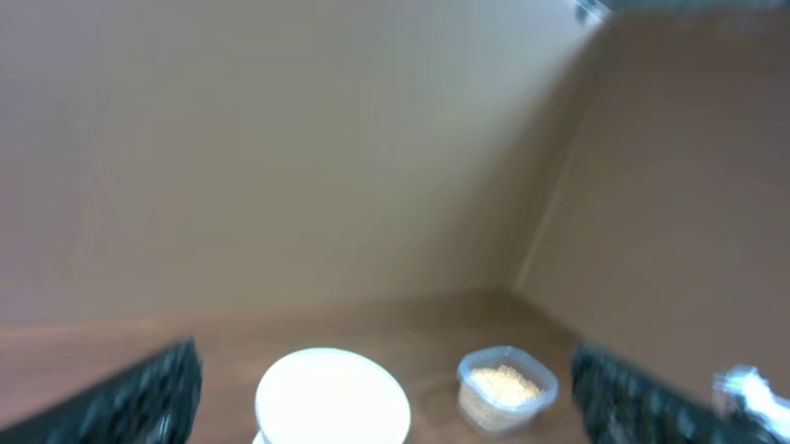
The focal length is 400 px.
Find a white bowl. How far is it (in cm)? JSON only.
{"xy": [330, 398], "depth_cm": 50.5}
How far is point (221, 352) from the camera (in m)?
0.601
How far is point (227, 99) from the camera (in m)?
0.561
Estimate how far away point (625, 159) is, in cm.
91.7
